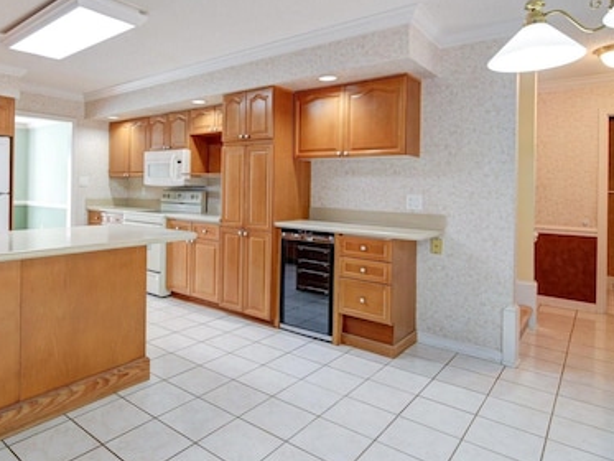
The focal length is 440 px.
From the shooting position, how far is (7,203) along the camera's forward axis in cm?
408

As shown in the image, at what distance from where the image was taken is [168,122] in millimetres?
4881

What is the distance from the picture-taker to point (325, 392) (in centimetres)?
285

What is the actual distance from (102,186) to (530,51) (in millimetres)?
5402

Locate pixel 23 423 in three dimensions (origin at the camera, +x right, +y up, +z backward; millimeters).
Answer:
(-1439, -977, -2094)

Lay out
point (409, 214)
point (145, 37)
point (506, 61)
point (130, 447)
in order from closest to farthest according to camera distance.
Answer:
point (506, 61) < point (130, 447) < point (145, 37) < point (409, 214)

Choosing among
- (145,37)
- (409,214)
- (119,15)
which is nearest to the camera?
(119,15)

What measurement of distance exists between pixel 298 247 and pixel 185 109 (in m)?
2.21

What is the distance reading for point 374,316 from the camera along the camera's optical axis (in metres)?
3.52

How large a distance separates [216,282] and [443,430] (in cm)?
241

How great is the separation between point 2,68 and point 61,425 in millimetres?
3658

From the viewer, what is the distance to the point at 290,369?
3.15 meters

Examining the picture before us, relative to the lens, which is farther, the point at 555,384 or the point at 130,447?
the point at 555,384

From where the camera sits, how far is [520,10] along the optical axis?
10.3 feet

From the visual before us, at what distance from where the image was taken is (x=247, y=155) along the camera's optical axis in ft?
13.1

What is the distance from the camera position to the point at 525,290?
14.8ft

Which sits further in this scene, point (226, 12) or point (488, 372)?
point (488, 372)

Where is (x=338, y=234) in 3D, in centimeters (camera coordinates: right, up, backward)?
(21, -1, -359)

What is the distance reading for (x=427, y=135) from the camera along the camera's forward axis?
12.2ft

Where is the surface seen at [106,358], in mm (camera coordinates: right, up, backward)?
(-1208, -755, -2514)

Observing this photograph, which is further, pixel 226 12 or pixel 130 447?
pixel 226 12

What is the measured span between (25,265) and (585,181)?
5362mm

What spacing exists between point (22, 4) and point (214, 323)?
2972 mm
